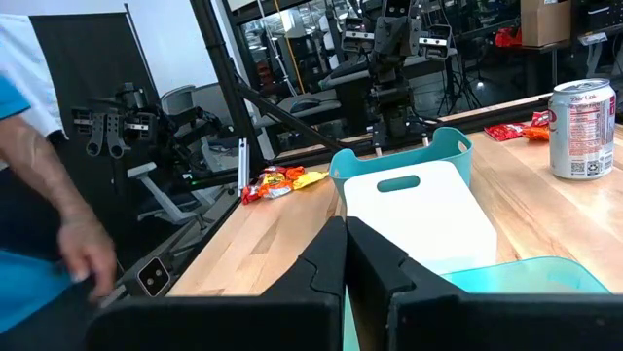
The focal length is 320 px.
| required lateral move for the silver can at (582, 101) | right |
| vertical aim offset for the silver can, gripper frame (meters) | up by 0.006 |
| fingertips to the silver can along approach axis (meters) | 0.292 |
